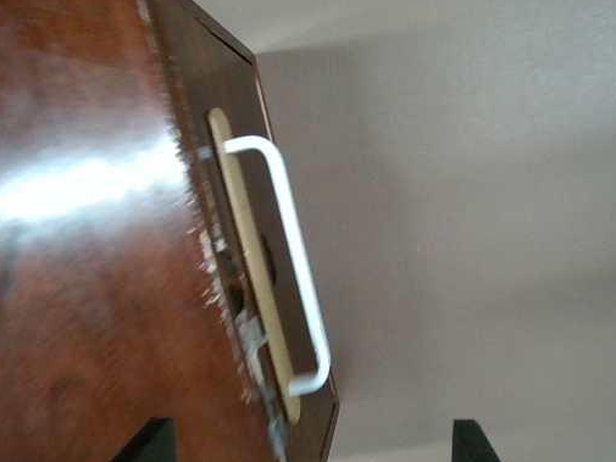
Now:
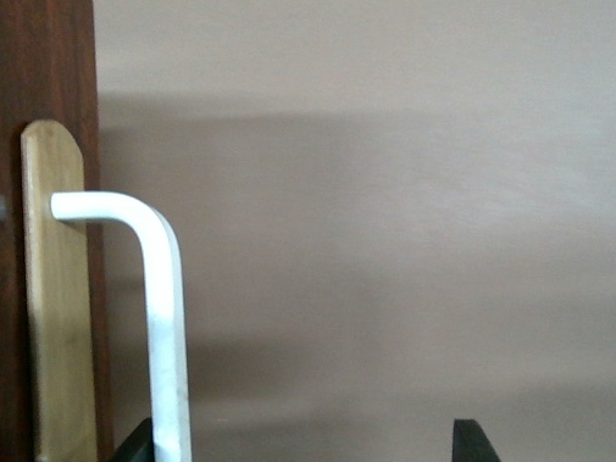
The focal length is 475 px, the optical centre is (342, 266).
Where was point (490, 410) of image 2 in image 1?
[597, 218]
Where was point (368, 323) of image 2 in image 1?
[509, 172]
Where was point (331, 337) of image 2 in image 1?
[484, 184]
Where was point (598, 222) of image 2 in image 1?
out of view
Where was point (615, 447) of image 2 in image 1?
out of view
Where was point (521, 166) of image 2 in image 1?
[610, 44]
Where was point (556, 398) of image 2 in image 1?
out of view
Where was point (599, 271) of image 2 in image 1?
out of view
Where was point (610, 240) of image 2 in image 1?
out of view
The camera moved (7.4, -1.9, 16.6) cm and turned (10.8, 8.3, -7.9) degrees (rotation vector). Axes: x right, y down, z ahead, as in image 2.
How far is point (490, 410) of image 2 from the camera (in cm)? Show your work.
Same point in image 1: (597, 218)
Lens distortion: small
With the camera's turn undone = (597, 218) rotated by (-10.8, -8.3, 7.9) degrees = (513, 337)
Disparity in y = 337 - 410 = -73 px
Pixels from centre = 337 - 266 = 71 px
Depth = (focal length · move down - pixels from centre · move ahead) / disparity = (475 · (-1.9) - 71 · 16.6) / (-73) = (-902.5 - 1178.6) / (-73) = -2081.1 / (-73) = 28.5 cm
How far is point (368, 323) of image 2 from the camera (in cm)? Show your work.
Same point in image 1: (509, 172)
Lens distortion: small
With the camera's turn undone = (509, 172) rotated by (-10.8, -8.3, 7.9) degrees = (438, 282)
Disparity in x = 438 - 368 = 70 px
Pixels from centre = 438 - 342 = 96 px
Depth = (focal length · move right - pixels from centre · move ahead) / disparity = (475 · 7.4 - 96 · 16.6) / 70 = (3515 - 1593.6) / 70 = 1921.4 / 70 = 27.4 cm
